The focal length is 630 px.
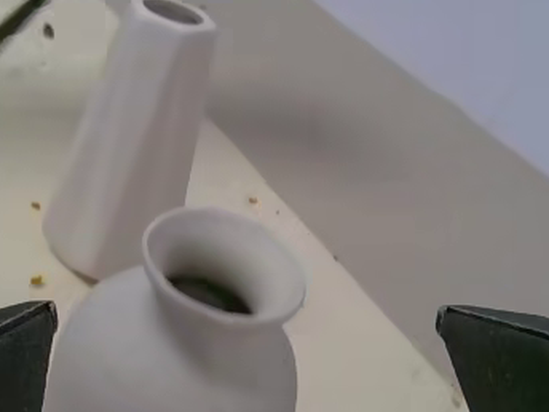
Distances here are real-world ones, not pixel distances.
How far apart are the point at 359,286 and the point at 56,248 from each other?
0.680ft

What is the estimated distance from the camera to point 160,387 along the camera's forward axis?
162 mm

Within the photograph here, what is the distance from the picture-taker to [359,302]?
0.424 metres

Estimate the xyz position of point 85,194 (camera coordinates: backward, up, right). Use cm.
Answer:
(-31.5, 0.6, -9.7)

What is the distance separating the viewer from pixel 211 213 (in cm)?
19.0

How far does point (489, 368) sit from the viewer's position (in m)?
0.091

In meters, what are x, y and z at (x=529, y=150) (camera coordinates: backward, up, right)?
(-0.737, 0.059, 0.279)

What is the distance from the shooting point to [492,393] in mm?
90

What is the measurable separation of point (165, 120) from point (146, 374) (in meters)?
0.165

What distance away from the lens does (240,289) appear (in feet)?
0.627

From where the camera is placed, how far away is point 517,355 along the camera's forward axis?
0.275ft

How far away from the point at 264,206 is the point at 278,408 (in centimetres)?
29.4

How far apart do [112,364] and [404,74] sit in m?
0.761

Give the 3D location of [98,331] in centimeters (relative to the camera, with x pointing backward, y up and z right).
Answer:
(-17.3, -3.6, -5.0)

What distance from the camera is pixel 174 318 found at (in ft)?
0.540

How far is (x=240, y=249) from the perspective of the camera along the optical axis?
191mm
